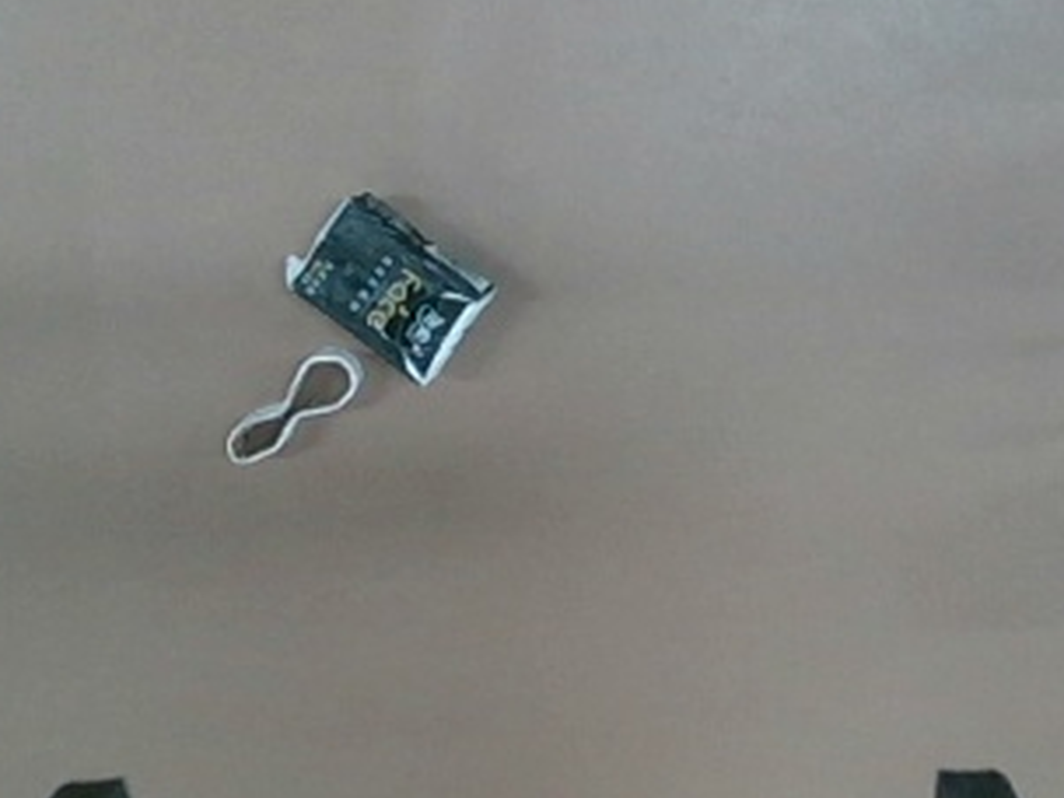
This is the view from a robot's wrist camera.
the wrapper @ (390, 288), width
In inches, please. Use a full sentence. The real-world width of the wrapper @ (390, 288) is close to 2.1 in.
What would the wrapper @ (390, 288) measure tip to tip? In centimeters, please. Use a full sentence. At its longest, the wrapper @ (390, 288) measures roughly 7.7 cm.
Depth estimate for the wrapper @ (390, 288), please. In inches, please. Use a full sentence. In this image, the depth of the wrapper @ (390, 288) is roughly 22.9 in.
